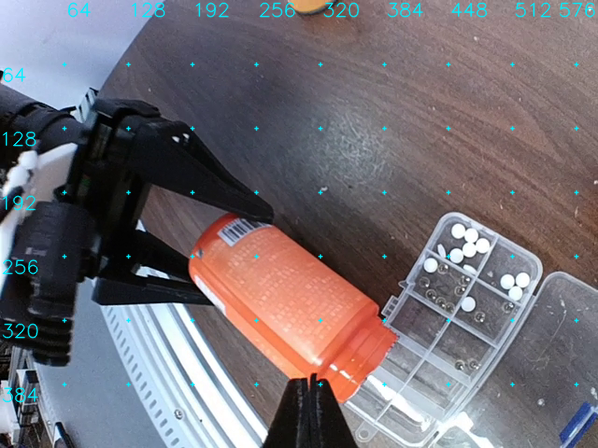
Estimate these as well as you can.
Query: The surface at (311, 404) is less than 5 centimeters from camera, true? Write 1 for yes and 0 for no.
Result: 0
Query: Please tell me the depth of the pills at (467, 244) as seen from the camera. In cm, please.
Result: Roughly 16.2 centimeters from the viewpoint.
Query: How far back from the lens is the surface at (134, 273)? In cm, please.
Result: I'd estimate 16.1 centimeters.
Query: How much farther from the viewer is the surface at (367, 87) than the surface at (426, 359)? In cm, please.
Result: by 5.4 centimeters
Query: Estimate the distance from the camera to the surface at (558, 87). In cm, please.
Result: Somewhere near 14.9 centimeters.
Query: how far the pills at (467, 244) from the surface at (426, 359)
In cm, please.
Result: They're about 7.0 centimeters apart.
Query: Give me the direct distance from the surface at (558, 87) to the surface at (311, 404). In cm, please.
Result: Just about 22.8 centimeters.
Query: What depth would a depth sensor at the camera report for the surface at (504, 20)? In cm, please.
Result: Depth: 17.1 centimeters.
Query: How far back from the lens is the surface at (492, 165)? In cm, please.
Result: Estimated at 16.6 centimeters.
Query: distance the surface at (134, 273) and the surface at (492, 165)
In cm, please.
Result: About 22.0 centimeters apart.
